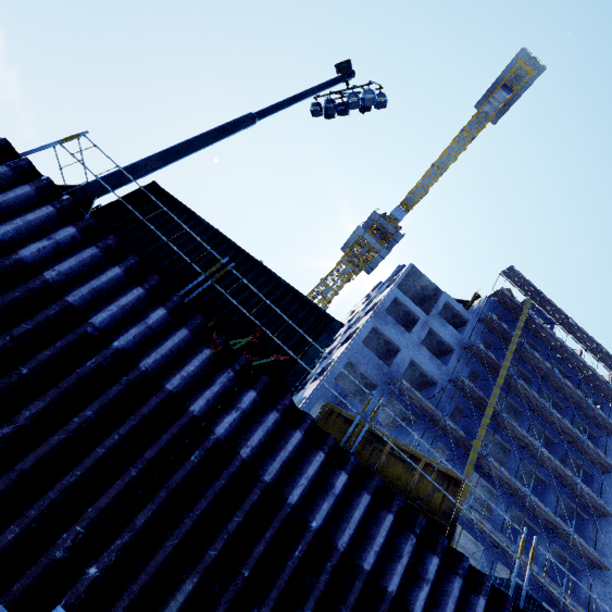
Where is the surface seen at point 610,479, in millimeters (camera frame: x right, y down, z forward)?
(26456, 15154, 29309)

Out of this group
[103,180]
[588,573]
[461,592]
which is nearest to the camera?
[461,592]

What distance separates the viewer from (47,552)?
3.94 metres

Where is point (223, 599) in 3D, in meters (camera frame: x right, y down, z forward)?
(-1.05, 3.73, 4.29)

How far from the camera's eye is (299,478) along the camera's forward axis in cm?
530

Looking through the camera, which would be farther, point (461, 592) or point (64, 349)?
point (461, 592)

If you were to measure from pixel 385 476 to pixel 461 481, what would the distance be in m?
1.62

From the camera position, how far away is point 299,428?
18.5 ft

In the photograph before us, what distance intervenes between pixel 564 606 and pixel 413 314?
22.2 meters

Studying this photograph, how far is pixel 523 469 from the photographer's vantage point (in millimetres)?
28417

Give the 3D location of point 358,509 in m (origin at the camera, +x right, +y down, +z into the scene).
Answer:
(0.83, 3.23, 5.38)

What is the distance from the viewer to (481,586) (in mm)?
5527

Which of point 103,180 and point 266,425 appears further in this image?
point 103,180

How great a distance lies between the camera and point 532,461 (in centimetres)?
2714

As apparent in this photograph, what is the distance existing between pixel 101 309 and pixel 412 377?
27.9m

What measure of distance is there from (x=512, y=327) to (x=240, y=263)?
33.5 metres

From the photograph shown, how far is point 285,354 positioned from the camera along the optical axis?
7363mm

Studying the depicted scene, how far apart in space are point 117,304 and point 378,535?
5459mm

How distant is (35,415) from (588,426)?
123 feet

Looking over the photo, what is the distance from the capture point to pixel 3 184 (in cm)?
586

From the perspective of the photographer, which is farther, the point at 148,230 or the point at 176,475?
the point at 148,230

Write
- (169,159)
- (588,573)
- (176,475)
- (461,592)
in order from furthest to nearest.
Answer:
(588,573) → (169,159) → (461,592) → (176,475)

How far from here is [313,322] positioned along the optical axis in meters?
7.99
